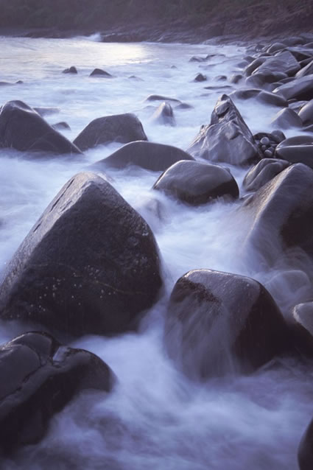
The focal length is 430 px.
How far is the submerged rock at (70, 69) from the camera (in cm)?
1071.9
